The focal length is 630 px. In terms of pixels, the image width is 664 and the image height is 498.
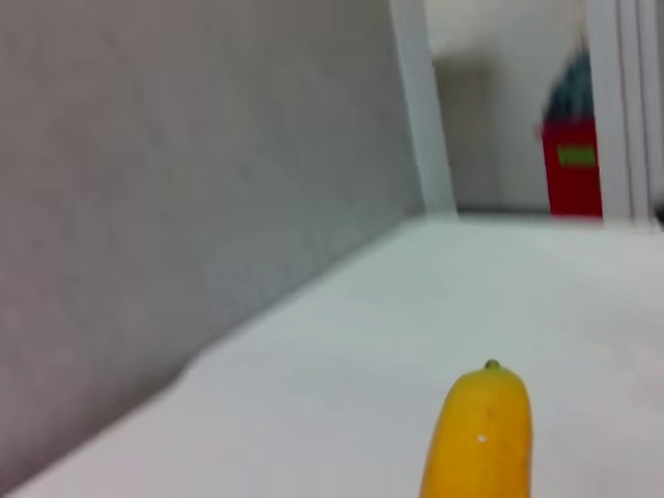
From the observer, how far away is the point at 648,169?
1.075 metres

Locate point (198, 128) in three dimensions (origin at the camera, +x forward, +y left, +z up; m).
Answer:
(0.756, 0.151, 0.148)

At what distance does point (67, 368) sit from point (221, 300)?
0.666 feet

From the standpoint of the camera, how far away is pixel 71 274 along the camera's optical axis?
2.142 feet

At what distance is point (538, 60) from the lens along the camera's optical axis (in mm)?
2233

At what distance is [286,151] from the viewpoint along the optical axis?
2.842 ft

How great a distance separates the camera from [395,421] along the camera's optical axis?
21.28 inches

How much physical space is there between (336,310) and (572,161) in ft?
4.579

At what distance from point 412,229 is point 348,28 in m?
0.327

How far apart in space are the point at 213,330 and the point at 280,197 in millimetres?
203

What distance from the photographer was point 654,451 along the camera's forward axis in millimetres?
439

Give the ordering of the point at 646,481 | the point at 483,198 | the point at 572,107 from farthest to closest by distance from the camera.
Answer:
the point at 483,198
the point at 572,107
the point at 646,481

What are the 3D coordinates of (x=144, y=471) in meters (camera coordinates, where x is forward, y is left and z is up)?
(0.563, 0.159, -0.194)

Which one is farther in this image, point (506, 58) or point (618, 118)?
point (506, 58)

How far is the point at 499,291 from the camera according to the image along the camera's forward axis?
73.2cm

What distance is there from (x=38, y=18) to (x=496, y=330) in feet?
1.790

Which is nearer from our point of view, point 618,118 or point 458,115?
point 618,118

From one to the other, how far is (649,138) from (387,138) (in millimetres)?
438

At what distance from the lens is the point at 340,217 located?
0.956m

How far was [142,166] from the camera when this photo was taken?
2.311 ft

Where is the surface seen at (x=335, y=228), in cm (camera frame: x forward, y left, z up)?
(94.8, -1.6, 3.5)

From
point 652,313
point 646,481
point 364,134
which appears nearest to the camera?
point 646,481

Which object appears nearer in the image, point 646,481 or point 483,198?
point 646,481
